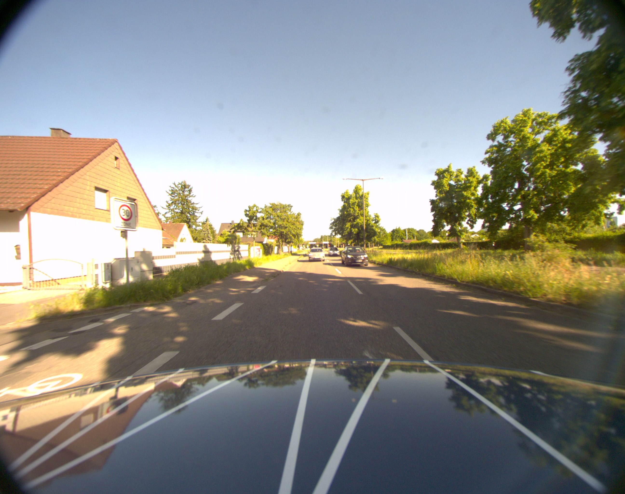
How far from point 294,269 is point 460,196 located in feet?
97.2

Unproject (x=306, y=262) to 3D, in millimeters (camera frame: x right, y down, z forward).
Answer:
(-869, 1513, 24777)

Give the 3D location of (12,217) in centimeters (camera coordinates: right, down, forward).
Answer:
(-1208, -126, 880)

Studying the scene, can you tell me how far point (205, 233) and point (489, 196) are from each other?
6992 centimetres

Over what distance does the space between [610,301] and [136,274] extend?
1542cm

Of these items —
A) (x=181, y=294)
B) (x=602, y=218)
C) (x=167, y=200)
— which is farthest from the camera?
(x=167, y=200)

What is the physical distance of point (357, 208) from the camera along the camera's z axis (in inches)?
1387

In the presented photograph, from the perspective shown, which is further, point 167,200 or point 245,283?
point 167,200

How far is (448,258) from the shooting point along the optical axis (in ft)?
38.5

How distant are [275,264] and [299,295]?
13.5 m

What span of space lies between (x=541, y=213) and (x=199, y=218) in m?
72.9

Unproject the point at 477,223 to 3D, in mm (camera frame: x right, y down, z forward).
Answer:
(26455, -4138, 35498)

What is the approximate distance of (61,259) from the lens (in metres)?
9.61

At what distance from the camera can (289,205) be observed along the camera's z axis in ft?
118

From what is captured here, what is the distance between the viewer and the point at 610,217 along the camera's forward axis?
770 inches

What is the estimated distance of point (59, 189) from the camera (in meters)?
9.54

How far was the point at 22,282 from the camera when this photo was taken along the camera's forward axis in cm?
891

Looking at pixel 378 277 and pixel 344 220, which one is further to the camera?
pixel 344 220

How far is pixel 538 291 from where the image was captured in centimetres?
535

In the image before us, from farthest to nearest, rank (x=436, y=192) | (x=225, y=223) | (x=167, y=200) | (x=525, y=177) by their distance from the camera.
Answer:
(x=167, y=200) → (x=225, y=223) → (x=436, y=192) → (x=525, y=177)

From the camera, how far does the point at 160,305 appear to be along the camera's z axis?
6.87 m

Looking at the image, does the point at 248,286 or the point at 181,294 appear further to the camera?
the point at 248,286

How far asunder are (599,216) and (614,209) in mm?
3193
